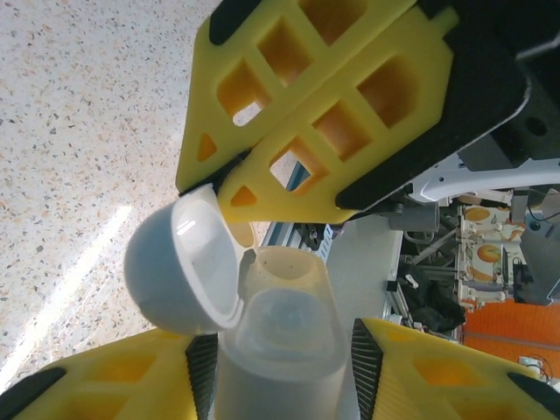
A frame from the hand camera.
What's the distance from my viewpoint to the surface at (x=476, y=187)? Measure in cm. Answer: 38.2 cm
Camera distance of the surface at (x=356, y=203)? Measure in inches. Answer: 2.8 in
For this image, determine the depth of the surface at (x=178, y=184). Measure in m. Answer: 0.079 m
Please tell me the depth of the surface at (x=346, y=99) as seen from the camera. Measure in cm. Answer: 6.5 cm
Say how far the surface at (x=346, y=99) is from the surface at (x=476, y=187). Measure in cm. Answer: 38.0 cm
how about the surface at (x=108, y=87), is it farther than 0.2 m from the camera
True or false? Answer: true
